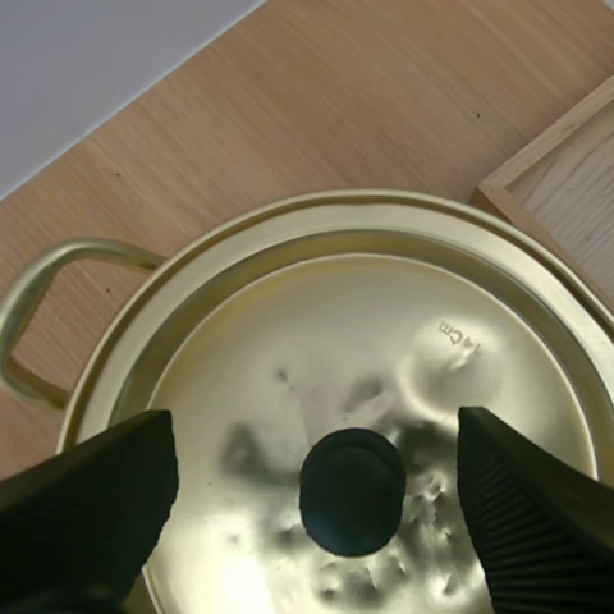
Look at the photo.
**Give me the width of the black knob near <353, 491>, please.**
2.4 centimeters

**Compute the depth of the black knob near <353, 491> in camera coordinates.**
10.9 centimeters

